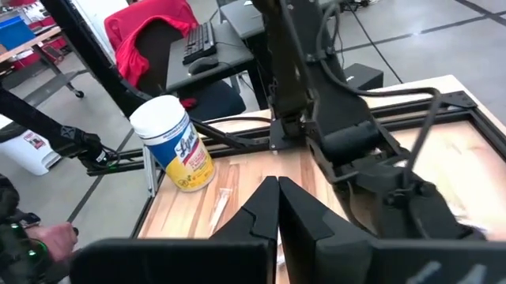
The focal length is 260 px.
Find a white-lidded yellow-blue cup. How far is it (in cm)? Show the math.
Position in the image: (178, 150)
Opposite edges: (147, 101), (204, 186)
Size in pixels = sqrt((204 - 147)^2 + (186 - 101)^2) = 102 px
True size ≈ 22.8 cm
Depth = focal length * true size / size in pixels = 260 * 22.8 / 102 = 58.1 cm
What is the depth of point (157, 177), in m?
0.686
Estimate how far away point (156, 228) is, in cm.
56.3
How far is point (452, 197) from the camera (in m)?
0.428
